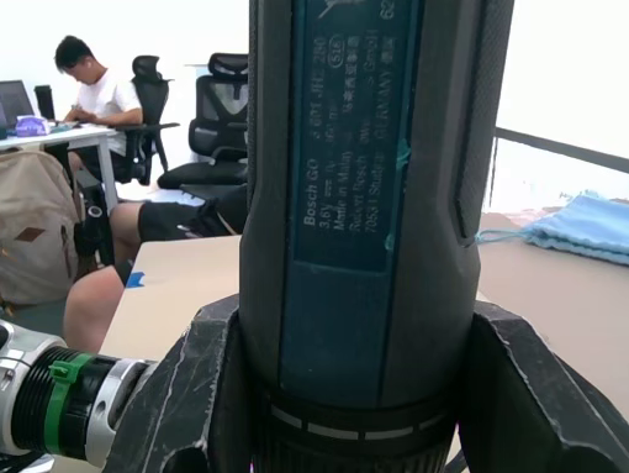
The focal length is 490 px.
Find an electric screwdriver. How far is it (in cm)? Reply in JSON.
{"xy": [375, 80], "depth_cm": 5.9}
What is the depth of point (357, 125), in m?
0.060
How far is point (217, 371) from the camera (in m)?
0.066
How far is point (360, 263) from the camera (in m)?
0.064
